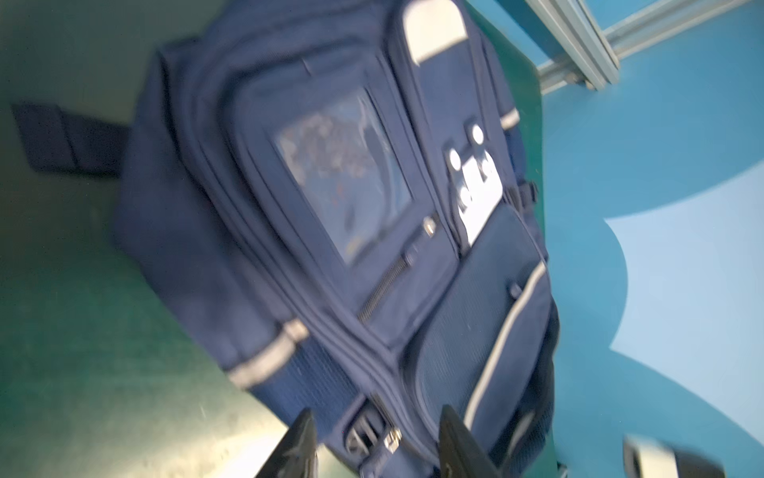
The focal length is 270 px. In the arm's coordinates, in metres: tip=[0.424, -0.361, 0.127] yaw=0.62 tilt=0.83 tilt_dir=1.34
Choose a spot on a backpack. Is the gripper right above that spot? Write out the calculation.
Backpack: at (327, 228)
Spot straight below the gripper: (300, 350)
Offset right in the picture ≈ 0.012 m
Offset up in the picture ≈ 0.064 m
Picture right, in the arm's axes = (cos(yaw), sin(yaw)) = (cos(0.62), sin(0.62)) = (0.814, 0.581)
Picture up, in the arm's axes = (-sin(yaw), cos(yaw)) = (-0.581, 0.814)
Move = offset right * picture right + offset up * picture up = 0.012 * (0.814, 0.581) + 0.064 * (-0.581, 0.814) = (-0.027, 0.059) m
Target = tip + move = (0.424, -0.361) + (-0.027, 0.059) = (0.397, -0.302) m
Distance to move = sqrt((-0.027)^2 + 0.059^2) = 0.065 m
Lined up (within 0.02 m)? 0.065 >= 0.02, so no
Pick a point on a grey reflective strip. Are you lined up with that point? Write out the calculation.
Grey reflective strip: at (250, 372)
Spot straight below the gripper: (300, 350)
Offset right in the picture ≈ -0.025 m
Offset up in the picture ≈ -0.006 m
Picture right, in the arm's axes = (cos(yaw), sin(yaw)) = (cos(0.62), sin(0.62)) = (0.814, 0.581)
Picture up, in the arm's axes = (-sin(yaw), cos(yaw)) = (-0.581, 0.814)
Move = offset right * picture right + offset up * picture up = -0.025 * (0.814, 0.581) + (-0.006) * (-0.581, 0.814) = (-0.017, -0.019) m
Target = tip + move = (0.424, -0.361) + (-0.017, -0.019) = (0.407, -0.380) m
Distance to move = sqrt((-0.017)^2 + (-0.019)^2) = 0.025 m
Lined up (within 0.02 m)? 0.025 >= 0.02, so no
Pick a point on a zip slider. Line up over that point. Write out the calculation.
Zip slider: at (380, 455)
Spot straight below the gripper: (300, 350)
Offset right in the picture ≈ 0.063 m
Offset up in the picture ≈ -0.084 m
Picture right, in the arm's axes = (cos(yaw), sin(yaw)) = (cos(0.62), sin(0.62)) = (0.814, 0.581)
Picture up, in the arm's axes = (-sin(yaw), cos(yaw)) = (-0.581, 0.814)
Move = offset right * picture right + offset up * picture up = 0.063 * (0.814, 0.581) + (-0.084) * (-0.581, 0.814) = (0.100, -0.032) m
Target = tip + move = (0.424, -0.361) + (0.100, -0.032) = (0.524, -0.393) m
Distance to move = sqrt(0.100^2 + (-0.032)^2) = 0.105 m
Already lined up (within 0.02 m)? 0.105 >= 0.02, so no
